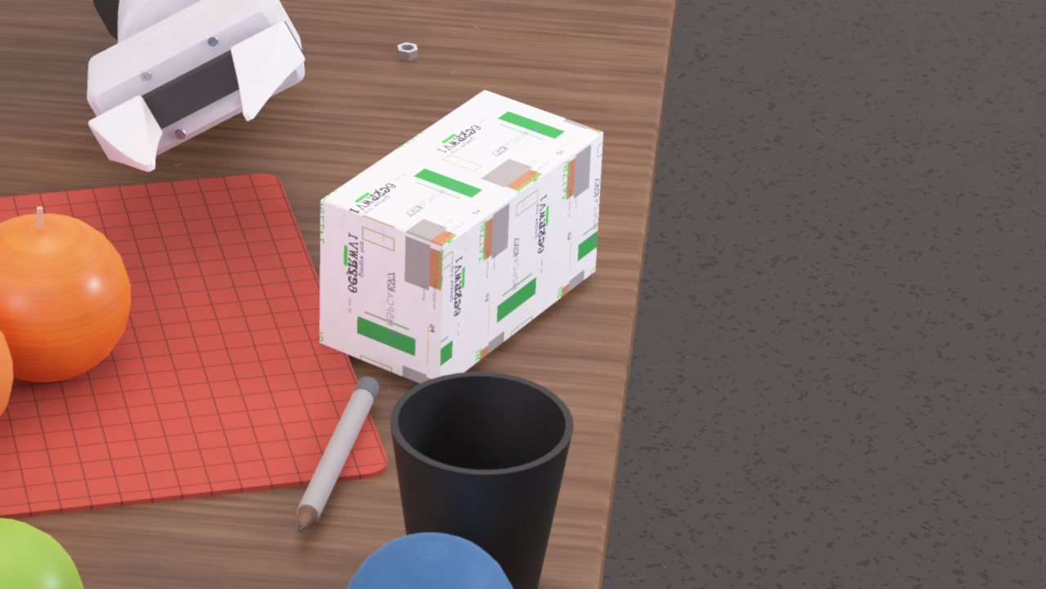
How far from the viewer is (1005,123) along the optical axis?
10.122 feet

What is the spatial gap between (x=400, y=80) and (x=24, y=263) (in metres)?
0.34

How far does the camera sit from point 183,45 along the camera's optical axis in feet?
5.09

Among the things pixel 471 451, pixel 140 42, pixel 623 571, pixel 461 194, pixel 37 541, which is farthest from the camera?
pixel 623 571

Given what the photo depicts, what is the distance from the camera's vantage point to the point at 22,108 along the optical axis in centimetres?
168.5

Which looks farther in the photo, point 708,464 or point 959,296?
point 959,296

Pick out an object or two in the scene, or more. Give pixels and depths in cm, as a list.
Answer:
- nut (407,51): 173.8 cm
- pen (337,452): 142.2 cm

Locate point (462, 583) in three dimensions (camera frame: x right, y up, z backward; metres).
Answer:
(-0.022, -0.106, -1.266)

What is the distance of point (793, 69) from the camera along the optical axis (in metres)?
3.16

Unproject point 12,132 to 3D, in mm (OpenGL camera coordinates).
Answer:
(-246, 78, -1664)

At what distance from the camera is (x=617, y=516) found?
2.55m

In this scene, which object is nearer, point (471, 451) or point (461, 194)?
point (471, 451)

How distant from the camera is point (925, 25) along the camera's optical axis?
10.638 feet

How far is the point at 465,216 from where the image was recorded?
4.798ft

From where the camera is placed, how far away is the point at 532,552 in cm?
133.8

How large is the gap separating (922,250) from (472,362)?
1.44 metres

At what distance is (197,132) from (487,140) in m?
0.14

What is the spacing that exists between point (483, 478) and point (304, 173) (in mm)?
374
